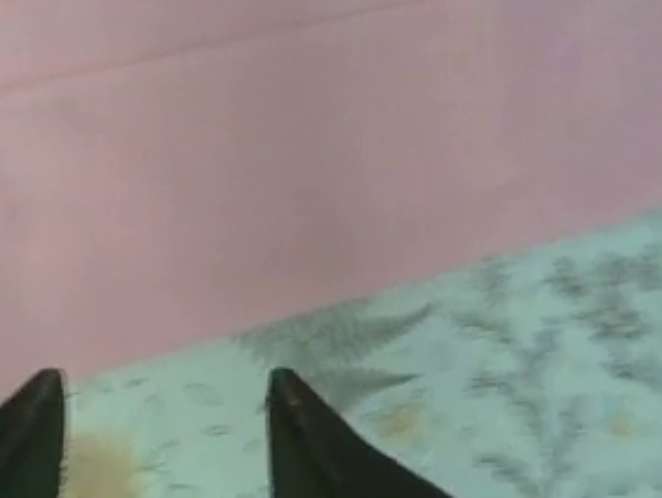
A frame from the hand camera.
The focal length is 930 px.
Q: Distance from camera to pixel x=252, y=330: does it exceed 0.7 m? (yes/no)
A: no
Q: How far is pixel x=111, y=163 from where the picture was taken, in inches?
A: 12.0
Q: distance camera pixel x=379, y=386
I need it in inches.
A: 13.5
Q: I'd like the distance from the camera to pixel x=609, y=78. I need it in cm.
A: 38.3
